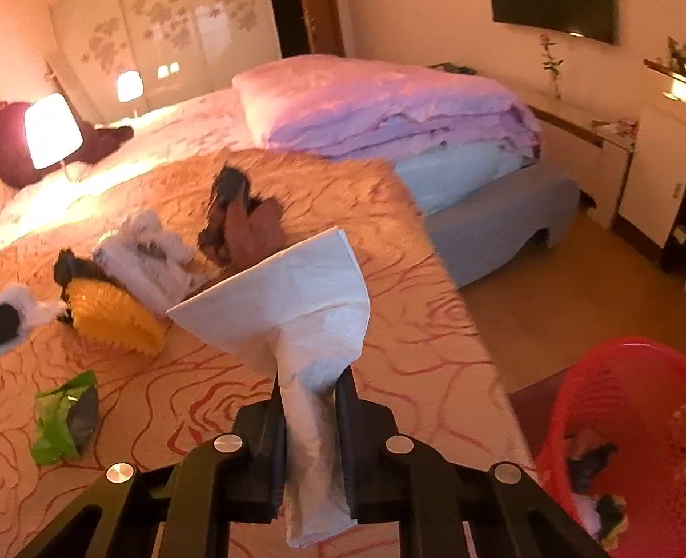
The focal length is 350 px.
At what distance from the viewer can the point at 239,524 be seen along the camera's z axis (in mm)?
127

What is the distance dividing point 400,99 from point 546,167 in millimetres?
606

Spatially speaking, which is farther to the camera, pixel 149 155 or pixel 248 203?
pixel 149 155

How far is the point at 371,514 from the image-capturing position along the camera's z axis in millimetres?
63

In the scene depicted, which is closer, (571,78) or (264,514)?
(264,514)

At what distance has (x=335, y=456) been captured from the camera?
88mm

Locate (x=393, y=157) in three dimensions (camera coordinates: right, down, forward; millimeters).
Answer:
(129, -304, 844)

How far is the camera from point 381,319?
22.0 centimetres

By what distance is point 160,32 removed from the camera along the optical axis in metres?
2.55

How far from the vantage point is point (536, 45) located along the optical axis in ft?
5.10

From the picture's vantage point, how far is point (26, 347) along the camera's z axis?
21.2 cm

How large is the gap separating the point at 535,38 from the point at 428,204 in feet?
5.59

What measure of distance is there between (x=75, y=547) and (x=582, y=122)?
6.203 feet

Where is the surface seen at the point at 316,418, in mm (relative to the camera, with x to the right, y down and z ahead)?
(-7, 38, 91)

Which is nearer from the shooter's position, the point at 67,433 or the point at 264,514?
the point at 264,514

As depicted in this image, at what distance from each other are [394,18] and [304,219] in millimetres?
3572

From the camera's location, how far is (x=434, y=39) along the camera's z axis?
7.968 ft

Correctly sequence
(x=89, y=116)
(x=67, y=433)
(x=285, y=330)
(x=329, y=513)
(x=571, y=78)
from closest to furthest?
1. (x=329, y=513)
2. (x=285, y=330)
3. (x=67, y=433)
4. (x=571, y=78)
5. (x=89, y=116)

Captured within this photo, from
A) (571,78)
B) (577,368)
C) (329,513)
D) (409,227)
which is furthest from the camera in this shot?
(571,78)

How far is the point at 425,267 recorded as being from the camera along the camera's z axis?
0.25 meters

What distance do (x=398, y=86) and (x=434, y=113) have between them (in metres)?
0.14

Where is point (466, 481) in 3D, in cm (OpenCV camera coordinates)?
(3.0, 4.7, 7.0)

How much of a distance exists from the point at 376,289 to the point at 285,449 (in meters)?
0.17
